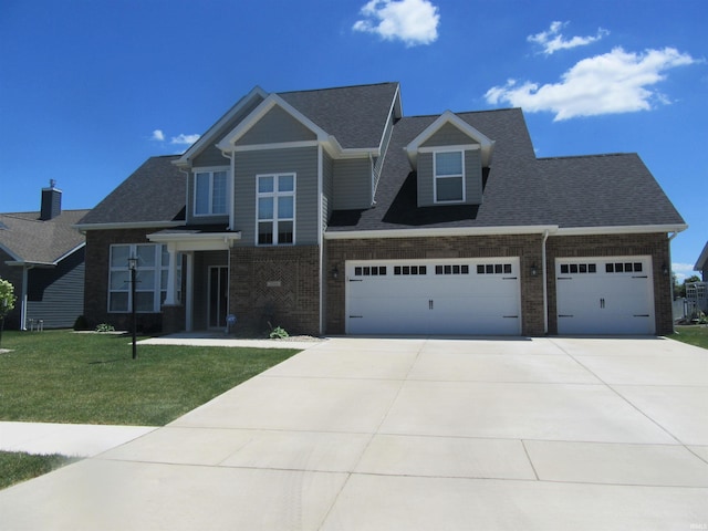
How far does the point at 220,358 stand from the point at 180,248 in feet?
22.2

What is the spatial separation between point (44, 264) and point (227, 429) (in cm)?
2037

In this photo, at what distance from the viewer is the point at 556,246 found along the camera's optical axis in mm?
16375

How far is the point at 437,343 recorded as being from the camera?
14102 millimetres

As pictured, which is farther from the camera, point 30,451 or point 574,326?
point 574,326

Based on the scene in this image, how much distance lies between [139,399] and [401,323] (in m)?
9.78

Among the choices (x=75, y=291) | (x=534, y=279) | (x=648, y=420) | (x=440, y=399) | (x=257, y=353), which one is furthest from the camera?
(x=75, y=291)

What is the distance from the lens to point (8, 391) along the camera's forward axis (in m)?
8.71

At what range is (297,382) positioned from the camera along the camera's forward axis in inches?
371

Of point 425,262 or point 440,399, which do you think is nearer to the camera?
point 440,399

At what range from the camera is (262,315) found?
16.1 metres

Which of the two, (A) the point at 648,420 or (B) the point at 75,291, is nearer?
(A) the point at 648,420

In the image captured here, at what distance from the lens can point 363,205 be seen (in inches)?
700

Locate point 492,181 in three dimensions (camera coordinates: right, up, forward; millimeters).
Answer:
(4748, 2856, 17938)

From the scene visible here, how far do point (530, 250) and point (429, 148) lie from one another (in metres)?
4.72

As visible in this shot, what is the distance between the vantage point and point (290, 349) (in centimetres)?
1304

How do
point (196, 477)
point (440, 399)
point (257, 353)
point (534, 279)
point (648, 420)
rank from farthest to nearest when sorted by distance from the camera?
1. point (534, 279)
2. point (257, 353)
3. point (440, 399)
4. point (648, 420)
5. point (196, 477)

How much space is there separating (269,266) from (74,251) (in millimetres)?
13727

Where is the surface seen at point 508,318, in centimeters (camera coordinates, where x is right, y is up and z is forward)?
(469, -160, 1595)

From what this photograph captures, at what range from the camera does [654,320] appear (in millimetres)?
16047

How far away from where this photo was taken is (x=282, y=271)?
53.1 feet

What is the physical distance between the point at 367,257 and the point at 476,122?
8.45 meters

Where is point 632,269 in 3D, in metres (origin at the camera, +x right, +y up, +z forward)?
(8.64, -0.12, 16.30)
